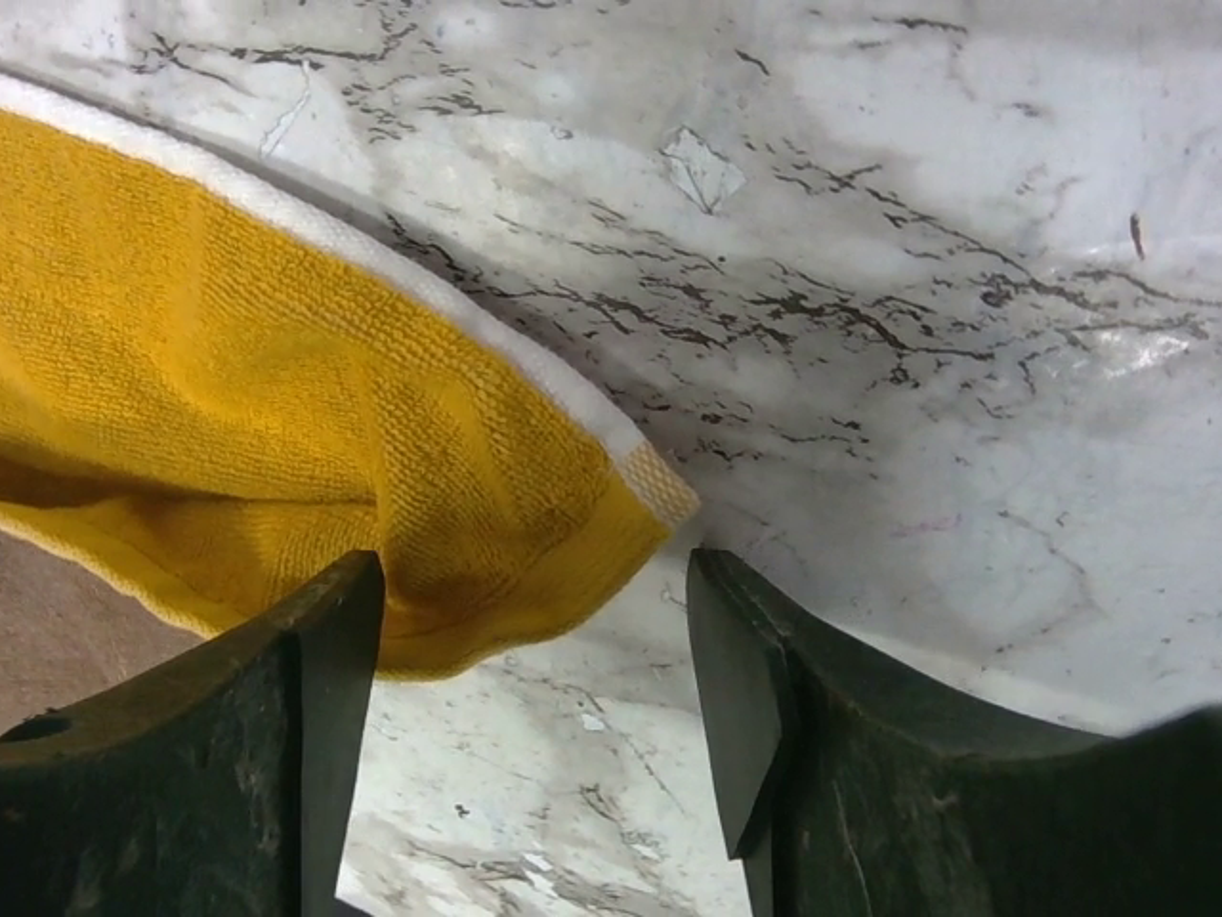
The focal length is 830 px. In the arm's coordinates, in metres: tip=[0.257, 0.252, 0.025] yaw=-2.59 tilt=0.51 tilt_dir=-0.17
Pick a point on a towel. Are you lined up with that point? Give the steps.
Towel: at (126, 396)
Going straight down, the gripper lands at: (537, 566)
Gap right in the image ≈ -0.095 m
Gap up in the image ≈ 0.015 m
Image right, in the arm's axes = (cos(yaw), sin(yaw)) = (cos(-2.59), sin(-2.59)) = (-0.852, -0.524)
Image up, in the arm's axes = (-sin(yaw), cos(yaw)) = (0.524, -0.852)
Move = gap right × image right + gap up × image up = -0.095 × (-0.852, -0.524) + 0.015 × (0.524, -0.852) = (0.089, 0.037) m
Target = tip + move = (0.257, 0.252) + (0.089, 0.037) = (0.346, 0.289) m
Distance to move = √(0.089² + 0.037²) = 0.096 m
Lined up (within 0.02 m)? 0.096 ≥ 0.02, so no
